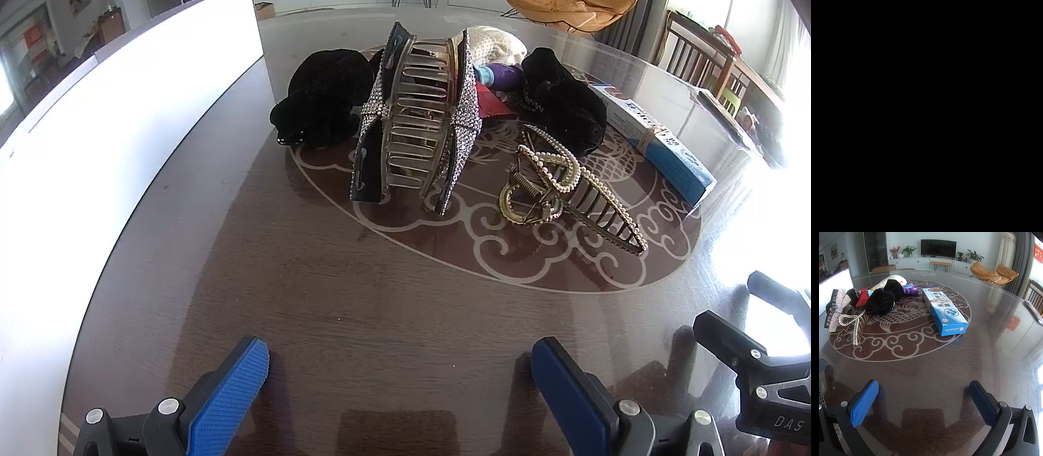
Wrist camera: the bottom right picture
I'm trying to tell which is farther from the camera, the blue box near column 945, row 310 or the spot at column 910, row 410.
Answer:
Probably the blue box near column 945, row 310.
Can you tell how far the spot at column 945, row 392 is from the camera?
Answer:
11 centimeters, roughly.
